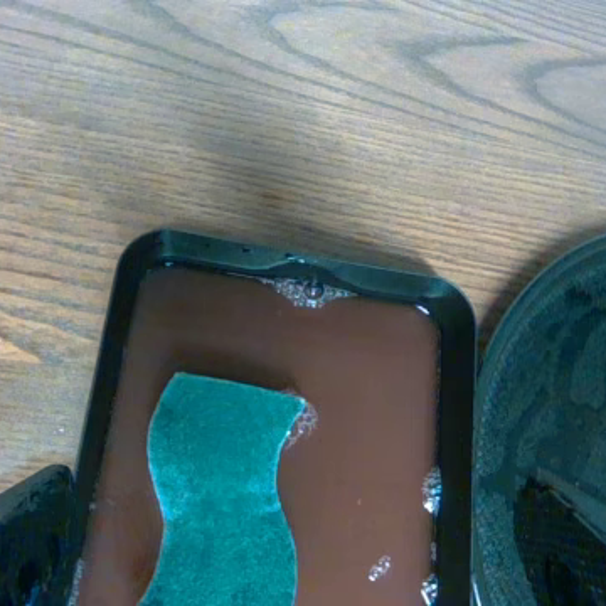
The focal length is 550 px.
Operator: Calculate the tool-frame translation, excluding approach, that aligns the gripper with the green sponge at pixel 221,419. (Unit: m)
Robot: Left by 0.037 m; down by 0.092 m
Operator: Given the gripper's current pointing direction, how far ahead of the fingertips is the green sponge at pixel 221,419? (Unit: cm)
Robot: 13.9 cm
